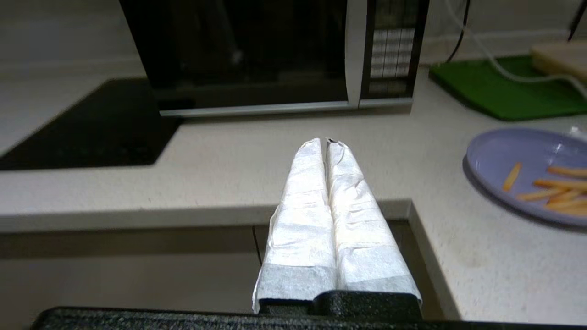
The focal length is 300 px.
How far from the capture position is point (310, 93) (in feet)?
1.799

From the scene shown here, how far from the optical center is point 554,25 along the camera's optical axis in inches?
33.84

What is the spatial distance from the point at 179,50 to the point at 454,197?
0.487 m

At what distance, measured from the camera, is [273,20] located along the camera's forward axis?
1.555 feet

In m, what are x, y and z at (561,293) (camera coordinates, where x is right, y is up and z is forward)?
(0.250, -0.119, 0.276)

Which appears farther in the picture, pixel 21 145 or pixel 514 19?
pixel 514 19

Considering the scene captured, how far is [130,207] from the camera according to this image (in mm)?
410

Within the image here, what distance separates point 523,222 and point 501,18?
0.782 metres

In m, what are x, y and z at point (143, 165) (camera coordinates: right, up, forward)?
(-0.251, 0.001, 0.489)

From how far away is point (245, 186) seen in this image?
43.5 cm

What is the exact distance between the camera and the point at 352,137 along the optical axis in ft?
1.708

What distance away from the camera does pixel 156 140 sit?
1.793 feet

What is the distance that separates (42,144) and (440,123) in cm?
75.5

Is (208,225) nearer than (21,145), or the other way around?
(208,225)

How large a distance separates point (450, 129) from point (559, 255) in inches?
10.34

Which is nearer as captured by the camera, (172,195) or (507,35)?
(172,195)

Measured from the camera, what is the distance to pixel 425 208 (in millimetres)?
375
